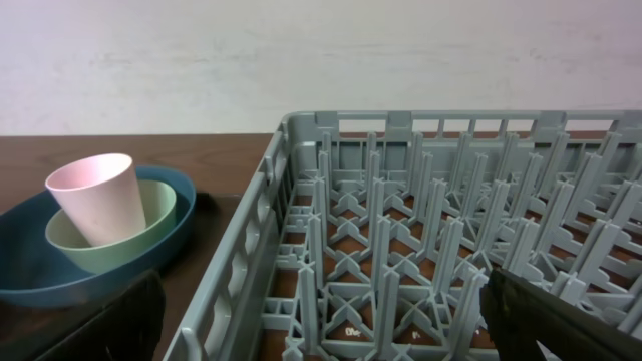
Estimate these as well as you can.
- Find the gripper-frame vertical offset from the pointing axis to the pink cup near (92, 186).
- down: 5.5cm
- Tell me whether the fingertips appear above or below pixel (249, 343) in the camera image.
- above
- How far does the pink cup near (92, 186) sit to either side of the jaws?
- left: 20.4cm
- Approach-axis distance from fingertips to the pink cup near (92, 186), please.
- about 18.8cm
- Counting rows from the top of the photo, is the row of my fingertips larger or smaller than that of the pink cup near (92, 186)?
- larger
